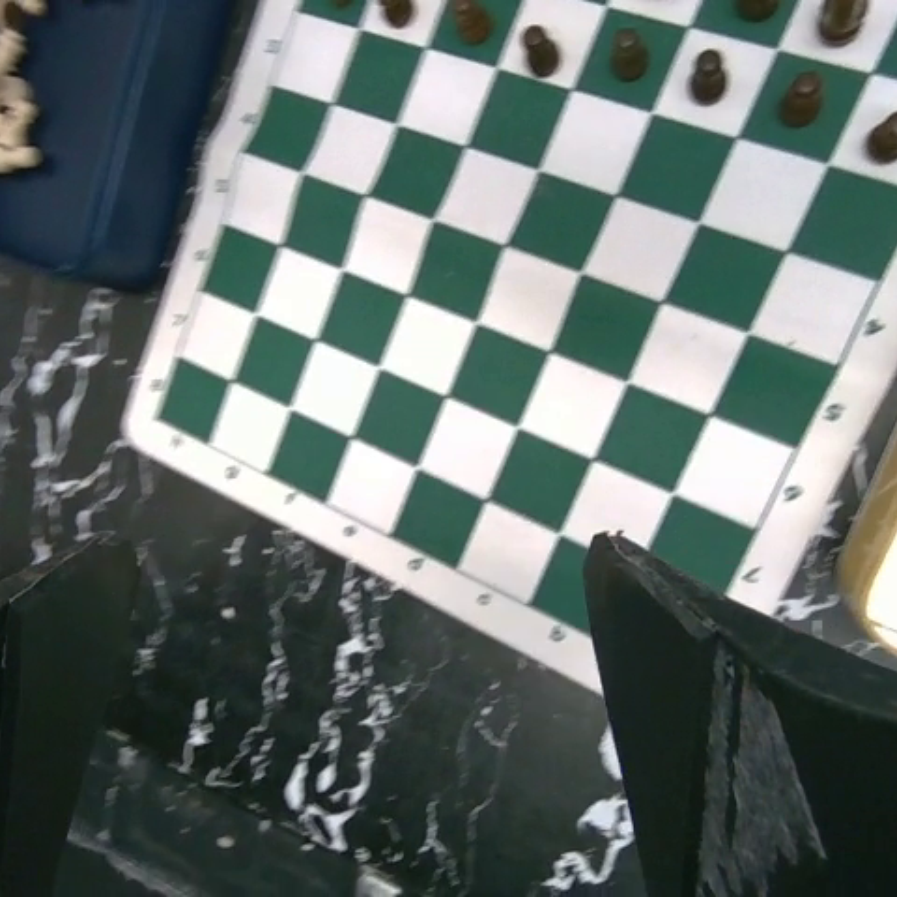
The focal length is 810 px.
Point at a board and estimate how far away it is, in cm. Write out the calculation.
Pixel: (546, 294)
Edge pixels: (244, 54), (893, 373)
Span in pixels = sqrt((893 - 244)^2 + (373 - 54)^2) = 723 px
Physical span ≈ 33.7 cm
Depth = focal length * physical span / span in pixels = 810 * 33.7 / 723 = 37.8 cm
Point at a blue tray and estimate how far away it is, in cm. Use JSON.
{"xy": [129, 111], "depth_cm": 37.9}
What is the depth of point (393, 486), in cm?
39.6
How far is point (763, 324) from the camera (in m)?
0.33
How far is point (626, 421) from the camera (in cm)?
35.5
